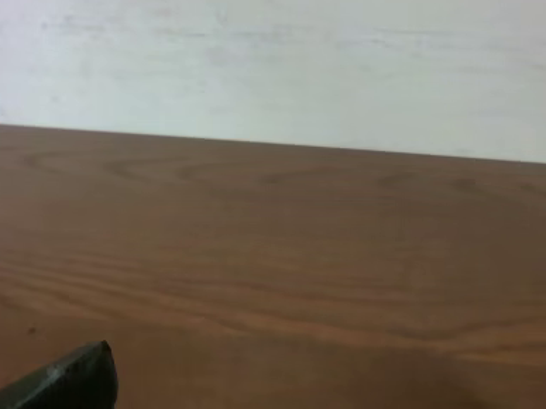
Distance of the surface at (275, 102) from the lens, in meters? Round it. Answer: 0.60 meters
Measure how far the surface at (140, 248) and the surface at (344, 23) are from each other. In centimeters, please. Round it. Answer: 34 centimeters
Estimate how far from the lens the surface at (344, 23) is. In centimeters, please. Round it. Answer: 53 centimeters
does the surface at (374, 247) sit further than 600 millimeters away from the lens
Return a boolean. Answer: False
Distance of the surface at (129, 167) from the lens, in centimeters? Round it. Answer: 57 centimeters
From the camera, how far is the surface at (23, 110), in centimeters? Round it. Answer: 71 centimeters
